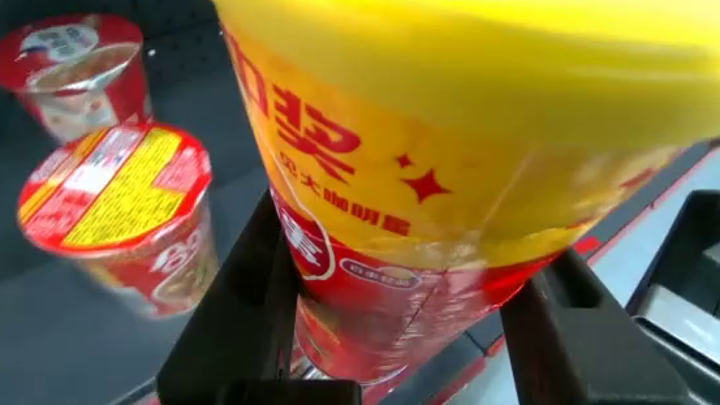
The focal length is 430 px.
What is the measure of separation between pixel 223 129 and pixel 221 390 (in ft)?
1.21

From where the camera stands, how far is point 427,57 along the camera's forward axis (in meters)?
0.04

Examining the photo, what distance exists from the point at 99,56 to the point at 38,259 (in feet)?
0.49

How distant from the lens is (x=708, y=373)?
39.7 centimetres

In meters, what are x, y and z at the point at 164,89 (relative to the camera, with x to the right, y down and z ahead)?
(-0.197, -0.115, 0.429)

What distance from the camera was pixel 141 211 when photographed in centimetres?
20.8

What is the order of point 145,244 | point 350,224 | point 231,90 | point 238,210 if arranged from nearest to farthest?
point 350,224 < point 145,244 < point 238,210 < point 231,90

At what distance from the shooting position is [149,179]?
22.3 centimetres

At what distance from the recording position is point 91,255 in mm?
192

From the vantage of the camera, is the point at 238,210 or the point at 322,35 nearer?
the point at 322,35

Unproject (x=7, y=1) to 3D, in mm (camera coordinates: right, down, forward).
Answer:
(-267, -152, 318)

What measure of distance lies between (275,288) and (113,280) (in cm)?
17.8

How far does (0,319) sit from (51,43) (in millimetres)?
189

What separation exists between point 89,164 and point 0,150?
8.51 inches

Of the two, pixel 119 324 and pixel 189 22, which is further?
pixel 189 22

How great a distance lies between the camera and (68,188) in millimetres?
215

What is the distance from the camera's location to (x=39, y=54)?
28.6 cm

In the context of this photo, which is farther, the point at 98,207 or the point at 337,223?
the point at 98,207

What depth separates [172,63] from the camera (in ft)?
1.39

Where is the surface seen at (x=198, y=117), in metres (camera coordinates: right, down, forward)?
(-0.155, -0.081, 0.408)

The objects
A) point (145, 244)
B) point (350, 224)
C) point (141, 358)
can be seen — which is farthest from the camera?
point (141, 358)

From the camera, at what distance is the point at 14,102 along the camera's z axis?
0.36 m

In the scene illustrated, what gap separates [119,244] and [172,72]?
0.29 m
